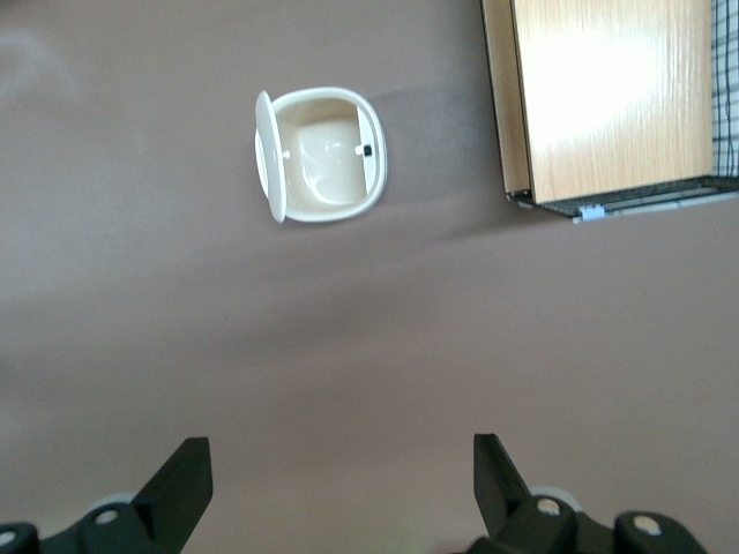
Input: What depth would a depth sensor at the camera report for the spot at pixel 120,402? Give it in centimeters.
Output: about 70.4 cm
Input: What depth would a depth sensor at the camera report for the spot at pixel 715,44? Give it in centimeters.
Output: about 37.0 cm
Input: What depth would a depth sensor at the camera report for the spot at pixel 461,522? Give it in centimeters.
Output: about 69.0 cm
Input: What depth would a depth sensor at the camera report for the spot at pixel 588,484? Give it in centimeters.
Output: about 65.4 cm
Input: What depth would a depth sensor at the camera report for the spot at pixel 22,272? Give it in centimeters.
Output: about 66.7 cm
Input: What depth would a depth sensor at the camera report for the spot at pixel 261,225? Give it in centimeters.
Output: about 61.2 cm
Input: please estimate depth for the spot at pixel 323,454
Give it in centimeters.
Output: about 68.9 cm
Input: Please determine how far apart the spot at pixel 715,44 and the spot at pixel 261,225 are. Give it in centimeters.
Output: about 51.8 cm
